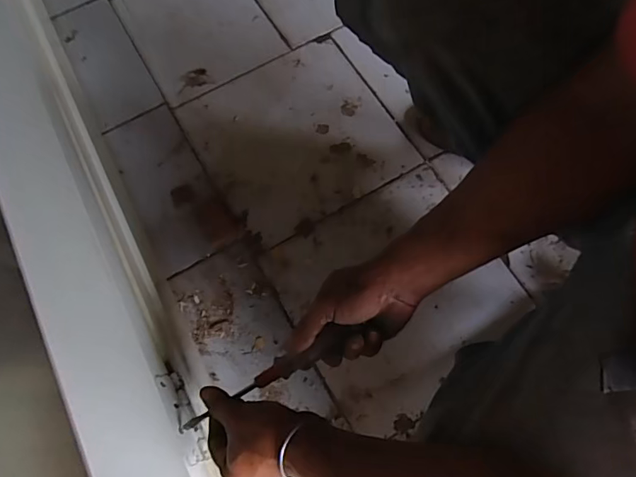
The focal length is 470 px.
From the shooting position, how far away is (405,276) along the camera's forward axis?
0.43 m

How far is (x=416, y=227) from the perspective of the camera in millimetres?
427

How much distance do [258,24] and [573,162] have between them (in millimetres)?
693

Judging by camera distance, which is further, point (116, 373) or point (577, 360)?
point (116, 373)

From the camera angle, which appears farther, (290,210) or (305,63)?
(305,63)

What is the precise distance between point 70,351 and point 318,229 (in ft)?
1.23

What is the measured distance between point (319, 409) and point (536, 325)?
0.34 metres

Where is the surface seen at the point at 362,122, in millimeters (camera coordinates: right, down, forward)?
(75, -198, 796)

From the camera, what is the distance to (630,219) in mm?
351

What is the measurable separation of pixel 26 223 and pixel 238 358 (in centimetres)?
31.8

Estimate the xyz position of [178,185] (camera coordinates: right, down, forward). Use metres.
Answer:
(-0.229, -0.087, 0.769)

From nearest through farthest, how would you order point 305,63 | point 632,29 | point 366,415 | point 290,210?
point 632,29
point 366,415
point 290,210
point 305,63

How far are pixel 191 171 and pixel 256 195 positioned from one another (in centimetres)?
11.7

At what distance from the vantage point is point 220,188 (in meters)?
0.77

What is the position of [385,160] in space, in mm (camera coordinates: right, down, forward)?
(111, -127, 765)

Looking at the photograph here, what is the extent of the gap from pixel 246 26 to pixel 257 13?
0.04 meters

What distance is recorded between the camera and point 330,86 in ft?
2.68

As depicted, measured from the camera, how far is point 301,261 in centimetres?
71.2

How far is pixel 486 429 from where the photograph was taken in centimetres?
37.9

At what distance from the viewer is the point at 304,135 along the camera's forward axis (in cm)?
79.6

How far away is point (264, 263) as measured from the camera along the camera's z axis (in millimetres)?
714

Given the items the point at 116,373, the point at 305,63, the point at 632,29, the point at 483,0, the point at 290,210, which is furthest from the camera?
the point at 305,63

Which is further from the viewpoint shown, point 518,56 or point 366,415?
point 366,415
